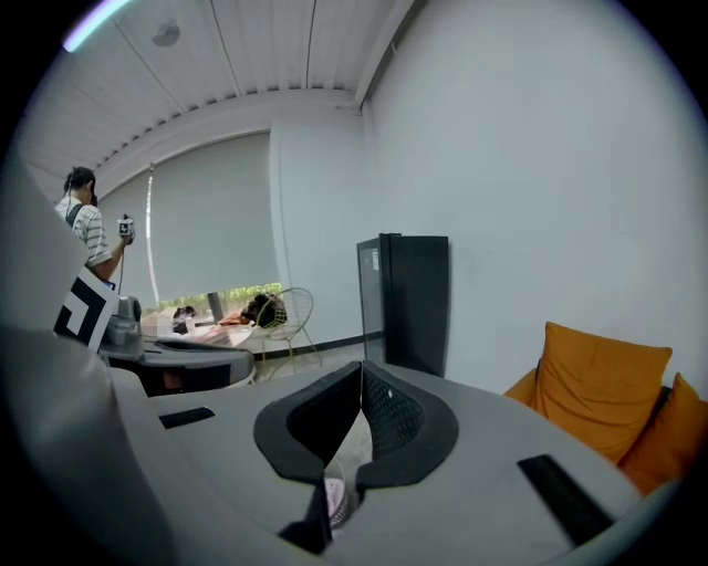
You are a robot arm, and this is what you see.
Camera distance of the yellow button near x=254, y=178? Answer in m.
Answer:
not in frame
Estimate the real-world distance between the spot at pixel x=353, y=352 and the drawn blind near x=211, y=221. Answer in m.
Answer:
2.01
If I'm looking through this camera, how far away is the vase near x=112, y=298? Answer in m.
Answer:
not in this picture
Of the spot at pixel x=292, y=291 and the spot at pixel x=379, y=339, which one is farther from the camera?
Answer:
spot at pixel x=292, y=291
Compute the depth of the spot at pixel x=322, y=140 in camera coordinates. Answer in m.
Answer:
1.39
